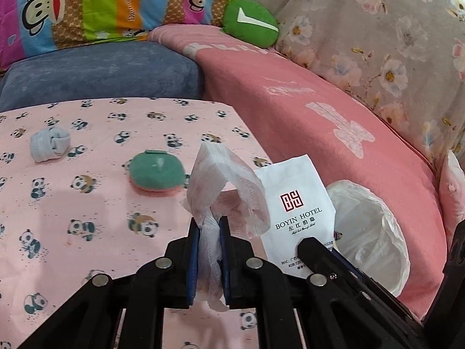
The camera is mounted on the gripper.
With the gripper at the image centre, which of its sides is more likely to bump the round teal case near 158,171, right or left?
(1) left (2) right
1
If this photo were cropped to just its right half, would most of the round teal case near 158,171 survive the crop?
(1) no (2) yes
1
